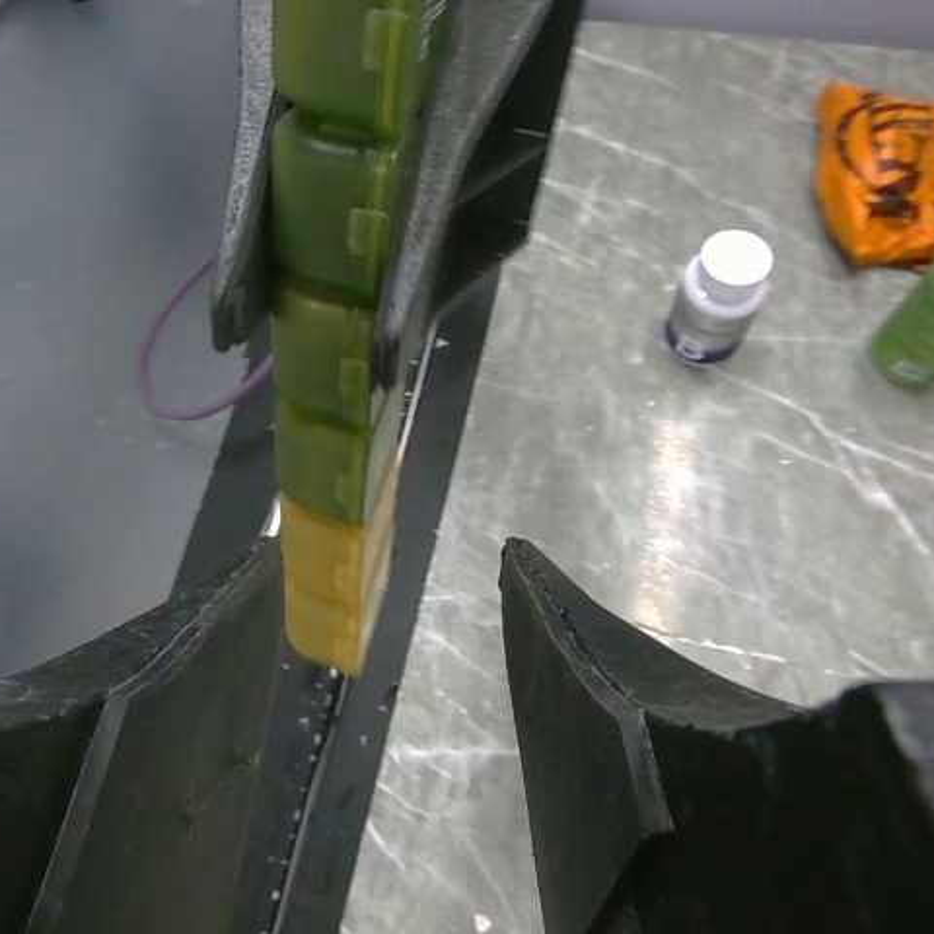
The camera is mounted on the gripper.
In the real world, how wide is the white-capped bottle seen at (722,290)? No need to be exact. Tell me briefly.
2 inches, roughly.
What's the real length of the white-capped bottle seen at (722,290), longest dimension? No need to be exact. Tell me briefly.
Around 4 inches, longest side.
